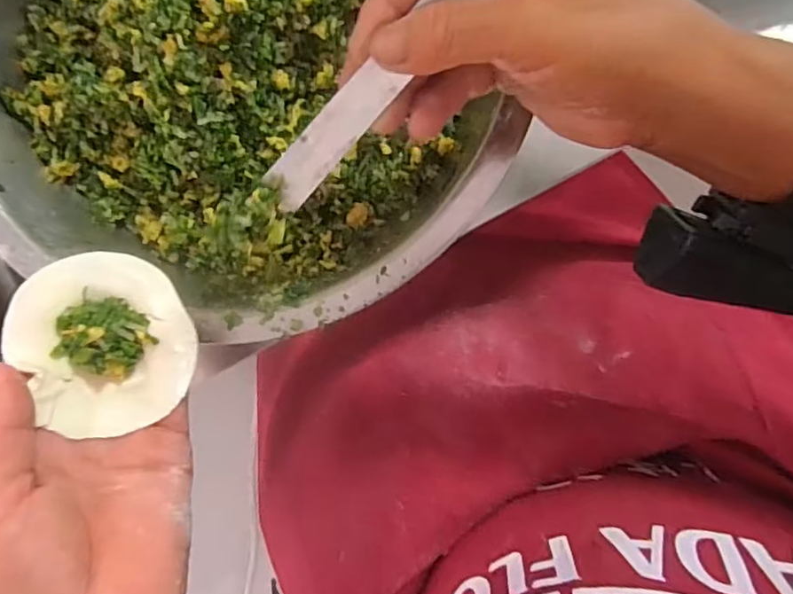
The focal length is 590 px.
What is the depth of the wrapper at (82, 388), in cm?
23.1
